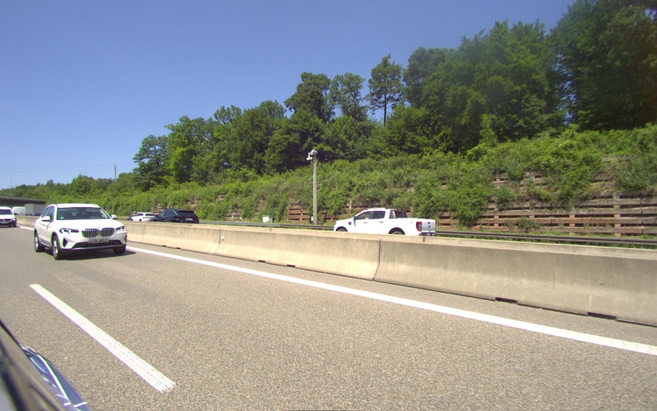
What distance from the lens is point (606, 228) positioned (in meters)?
22.1

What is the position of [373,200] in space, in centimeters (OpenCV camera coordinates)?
(508, -34, 3428)

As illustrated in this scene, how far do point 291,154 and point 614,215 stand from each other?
1958 inches

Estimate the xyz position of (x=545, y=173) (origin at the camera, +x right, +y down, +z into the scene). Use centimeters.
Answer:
(1642, -221, 2519)

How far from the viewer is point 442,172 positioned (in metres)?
30.3

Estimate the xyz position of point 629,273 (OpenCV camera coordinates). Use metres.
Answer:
(3.99, 0.88, 4.45)

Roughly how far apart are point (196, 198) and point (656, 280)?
2363 inches

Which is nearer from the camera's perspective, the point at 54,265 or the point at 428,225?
the point at 54,265

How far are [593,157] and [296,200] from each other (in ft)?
94.1

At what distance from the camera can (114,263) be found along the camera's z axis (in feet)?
31.0

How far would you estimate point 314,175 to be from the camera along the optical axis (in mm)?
35520

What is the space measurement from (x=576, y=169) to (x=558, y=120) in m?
31.1

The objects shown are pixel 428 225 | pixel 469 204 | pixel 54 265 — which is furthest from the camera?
pixel 469 204

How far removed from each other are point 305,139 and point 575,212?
46590 mm

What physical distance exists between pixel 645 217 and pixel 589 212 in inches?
109

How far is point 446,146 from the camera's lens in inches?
1889

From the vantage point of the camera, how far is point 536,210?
24.8 m

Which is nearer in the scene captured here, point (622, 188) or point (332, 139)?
point (622, 188)

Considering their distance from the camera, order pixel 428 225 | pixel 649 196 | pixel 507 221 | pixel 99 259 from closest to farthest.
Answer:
1. pixel 99 259
2. pixel 428 225
3. pixel 649 196
4. pixel 507 221

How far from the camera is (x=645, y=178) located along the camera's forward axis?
2128cm

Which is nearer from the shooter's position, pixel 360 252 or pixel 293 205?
pixel 360 252

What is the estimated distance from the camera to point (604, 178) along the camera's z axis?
23064 mm

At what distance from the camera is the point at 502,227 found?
85.6ft
